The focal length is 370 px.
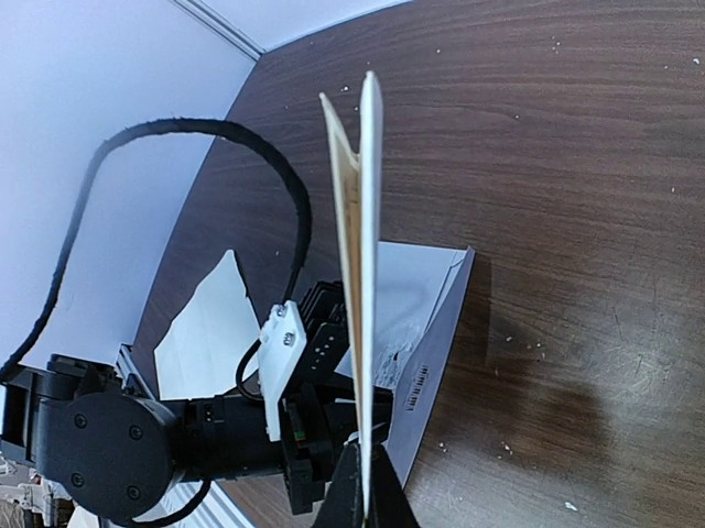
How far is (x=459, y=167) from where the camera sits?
0.313 metres

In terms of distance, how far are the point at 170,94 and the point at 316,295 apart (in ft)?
2.308

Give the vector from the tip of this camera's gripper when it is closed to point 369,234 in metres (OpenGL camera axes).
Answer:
(0.001, 0.060, 0.014)

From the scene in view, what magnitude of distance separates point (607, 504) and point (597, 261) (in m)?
0.161

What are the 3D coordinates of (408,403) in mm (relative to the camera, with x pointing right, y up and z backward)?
(38, -106, -264)

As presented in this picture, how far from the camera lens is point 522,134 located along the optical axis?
0.932ft

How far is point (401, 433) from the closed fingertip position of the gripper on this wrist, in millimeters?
182

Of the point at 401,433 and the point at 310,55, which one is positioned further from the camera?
the point at 310,55

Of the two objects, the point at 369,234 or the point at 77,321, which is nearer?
the point at 369,234

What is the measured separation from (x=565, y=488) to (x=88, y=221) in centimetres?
79.4

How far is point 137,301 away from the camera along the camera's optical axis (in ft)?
2.246

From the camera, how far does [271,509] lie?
0.311 meters

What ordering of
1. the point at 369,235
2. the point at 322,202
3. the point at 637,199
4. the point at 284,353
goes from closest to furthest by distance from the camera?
1. the point at 369,235
2. the point at 284,353
3. the point at 637,199
4. the point at 322,202

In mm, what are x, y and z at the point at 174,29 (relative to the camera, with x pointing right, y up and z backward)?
(-392, 498, -626)

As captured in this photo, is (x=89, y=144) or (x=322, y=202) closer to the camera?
(x=322, y=202)

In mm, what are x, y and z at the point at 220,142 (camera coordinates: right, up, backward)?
(-265, 231, -669)

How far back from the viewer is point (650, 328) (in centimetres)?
18.2

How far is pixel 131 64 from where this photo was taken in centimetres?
58.2

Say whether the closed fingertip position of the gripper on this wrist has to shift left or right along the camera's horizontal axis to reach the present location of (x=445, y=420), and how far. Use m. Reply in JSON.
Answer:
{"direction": "right", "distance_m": 0.062}

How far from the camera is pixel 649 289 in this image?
190 mm

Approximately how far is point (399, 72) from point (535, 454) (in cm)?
41.7

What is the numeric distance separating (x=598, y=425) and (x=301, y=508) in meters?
0.192

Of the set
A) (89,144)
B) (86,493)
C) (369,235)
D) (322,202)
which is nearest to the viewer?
(369,235)

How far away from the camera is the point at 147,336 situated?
603 millimetres

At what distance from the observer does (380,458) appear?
81 mm

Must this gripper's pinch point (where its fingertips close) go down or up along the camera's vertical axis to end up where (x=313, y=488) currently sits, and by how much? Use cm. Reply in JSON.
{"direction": "down", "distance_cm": 7.8}

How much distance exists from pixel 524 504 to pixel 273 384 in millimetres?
180
